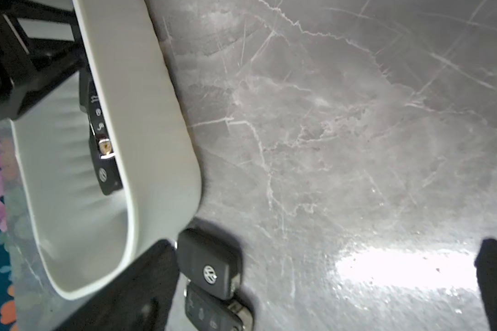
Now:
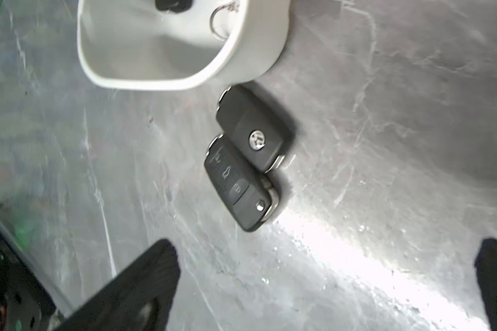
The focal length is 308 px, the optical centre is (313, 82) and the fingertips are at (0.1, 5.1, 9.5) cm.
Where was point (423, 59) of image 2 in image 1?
[296, 140]
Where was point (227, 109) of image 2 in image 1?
[182, 257]
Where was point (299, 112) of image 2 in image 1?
[236, 228]
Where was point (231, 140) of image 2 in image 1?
[195, 283]
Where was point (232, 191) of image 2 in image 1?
[211, 329]
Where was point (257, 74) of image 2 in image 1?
[192, 212]
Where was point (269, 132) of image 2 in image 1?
[215, 262]
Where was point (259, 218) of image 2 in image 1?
out of view
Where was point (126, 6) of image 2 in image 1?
[77, 209]
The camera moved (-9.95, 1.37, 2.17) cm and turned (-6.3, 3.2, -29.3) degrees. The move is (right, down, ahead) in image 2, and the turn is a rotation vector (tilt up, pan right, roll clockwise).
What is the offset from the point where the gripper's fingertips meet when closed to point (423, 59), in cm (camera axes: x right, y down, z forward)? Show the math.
Same point in image 1: (296, 140)
Lens distortion: small
With the camera's turn undone = (296, 140) rotated by (6.3, -3.2, 29.3) degrees = (262, 87)
Disparity in x = 262 − 423 = -161 px
Pixels from centre = 262 − 313 = -51 px
Depth = (focal length × move right − pixels from centre × move ahead) ÷ disparity = (308 × (-9.95) − (-51) × 2.17) ÷ (-161) = (-3064.6 − (-110.67)) ÷ (-161) = -2953.93 ÷ (-161) = 18.3 cm
Right of the camera = (x − centre x) × depth ÷ focal length = (423 − 313) × 18.3 ÷ 308 = 6.5 cm
Down from the camera = (y − centre y) × depth ÷ focal length = (59 − 82) × 18.3 ÷ 308 = -1.4 cm
Offset = (right, down, depth) − fingertips = (6.5, -1.4, 18.3) − (0.1, 5.1, 9.5) = (6.4, -6.5, 8.8) cm
If I closed now, would that point be between the fingertips? no
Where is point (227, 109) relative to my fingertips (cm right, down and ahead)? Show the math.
Same point in image 1: (182, 257)
Lens distortion: small
With the camera's turn undone = (182, 257) rotated by (6.3, -3.2, 29.3) degrees = (107, 133)
Disparity in x = 107 − 227 = -120 px
Pixels from centre = 107 − 313 = -206 px
Depth = (focal length × move right − pixels from centre × move ahead) ÷ disparity = (308 × (-9.95) − (-206) × 2.17) ÷ (-120) = (-3064.6 − (-447.02)) ÷ (-120) = -2617.58 ÷ (-120) = 21.8 cm
Right of the camera = (x − centre x) × depth ÷ focal length = (227 − 313) × 21.8 ÷ 308 = -6.1 cm
Down from the camera = (y − centre y) × depth ÷ focal length = (109 − 82) × 21.8 ÷ 308 = 1.9 cm
Offset = (right, down, depth) − fingertips = (-6.1, 1.9, 21.8) − (0.1, 5.1, 9.5) = (-6.2, -3.2, 12.3) cm
If I closed now, would that point be between the fingertips? no
